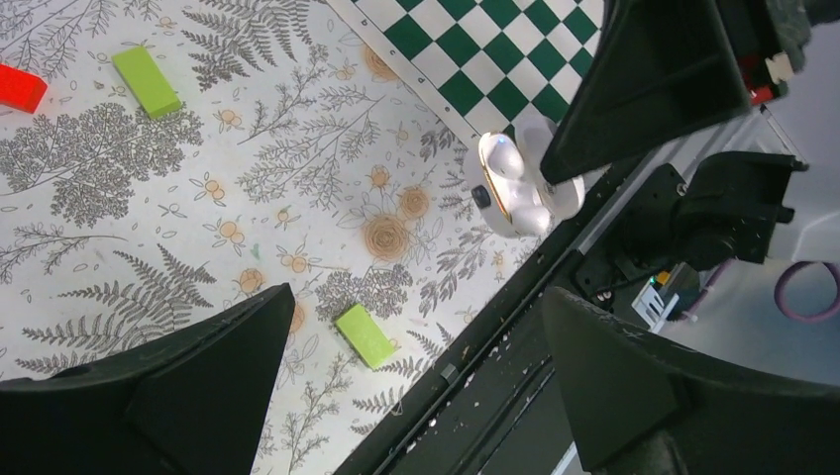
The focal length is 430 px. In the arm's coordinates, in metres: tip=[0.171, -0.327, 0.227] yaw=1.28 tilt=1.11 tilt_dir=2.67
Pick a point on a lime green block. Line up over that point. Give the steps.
Lime green block: pixel (147, 83)
Spot straight below the gripper: (330, 314)
Gap right in the image: about -0.148 m
Gap up in the image: about 0.171 m
Image right, in the arm's axes = (cos(yaw), sin(yaw)) = (cos(1.28), sin(1.28)) = (0.287, 0.958)
Image up, in the arm's axes = (-sin(yaw), cos(yaw)) = (-0.958, 0.287)
Move = gap right * image right + gap up * image up = -0.148 * (0.287, 0.958) + 0.171 * (-0.958, 0.287) = (-0.206, -0.093) m
New position = tip + move = (0.171, -0.327) + (-0.206, -0.093) = (-0.035, -0.420) m
Distance to move = sqrt((-0.206)^2 + (-0.093)^2) = 0.226 m
Lined up to begin with (within 0.02 m)? 0.226 >= 0.02, so no
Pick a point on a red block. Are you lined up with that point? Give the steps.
Red block: pixel (22, 84)
Spot straight below the gripper: (330, 314)
Gap right in the image: about -0.222 m
Gap up in the image: about 0.155 m
Image right, in the arm's axes = (cos(yaw), sin(yaw)) = (cos(1.28), sin(1.28)) = (0.287, 0.958)
Image up, in the arm's axes = (-sin(yaw), cos(yaw)) = (-0.958, 0.287)
Move = gap right * image right + gap up * image up = -0.222 * (0.287, 0.958) + 0.155 * (-0.958, 0.287) = (-0.212, -0.168) m
New position = tip + move = (0.171, -0.327) + (-0.212, -0.168) = (-0.041, -0.495) m
Distance to move = sqrt((-0.212)^2 + (-0.168)^2) = 0.270 m
Lined up (within 0.02 m)? 0.270 >= 0.02, so no
